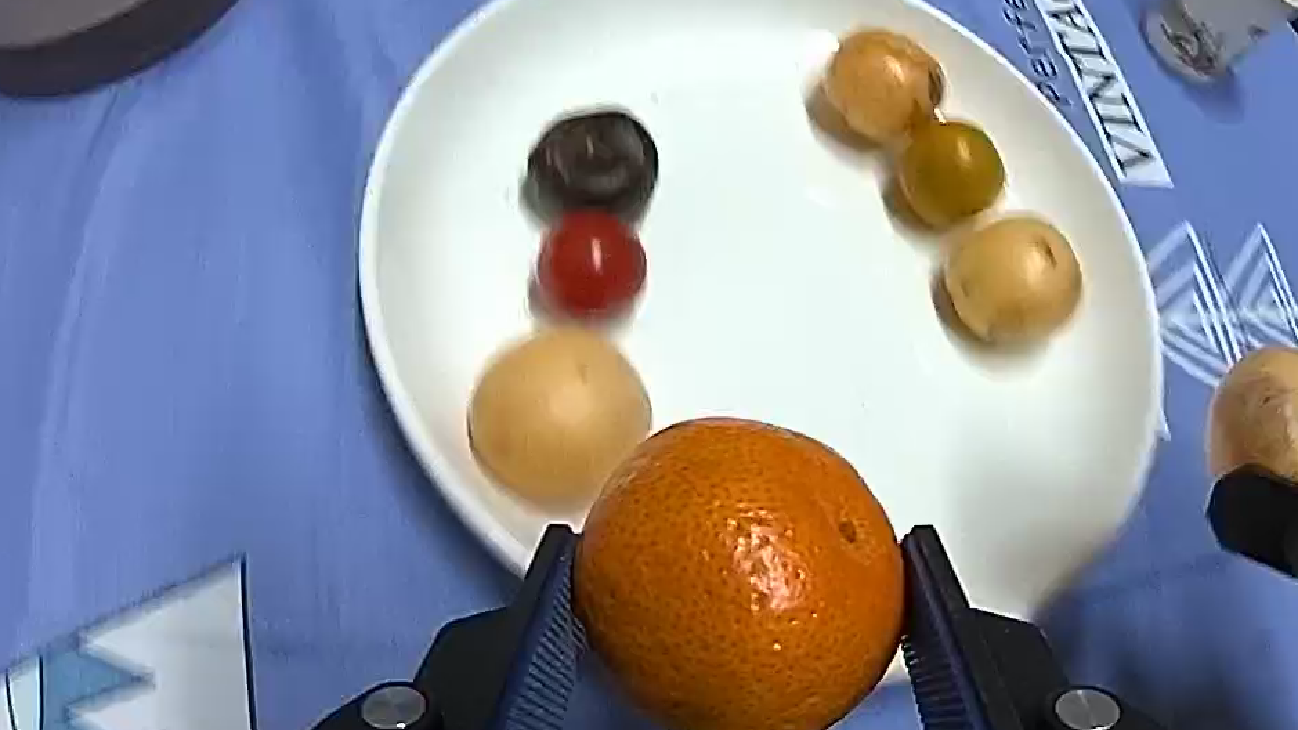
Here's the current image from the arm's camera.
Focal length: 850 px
- The tan round fruit at (x=1280, y=416) is fixed in place; which horizontal direction should the white plate at (x=789, y=297) be shifted to reach it?
- Right.
- For the tan round fruit at (x=1280, y=416) to end up at the orange at (x=736, y=585), does it shift right or left?
- Left.
- Picture-wise, does getting the orange at (x=736, y=585) to the white plate at (x=789, y=297) require moving it down or up?
- Up.
- To be at the orange at (x=736, y=585), must the tan round fruit at (x=1280, y=416) go farther from the camera or closer to it?
- Closer.
- When the tan round fruit at (x=1280, y=416) is moved to the orange at (x=736, y=585), is the motion up or down in the image?
- Down.
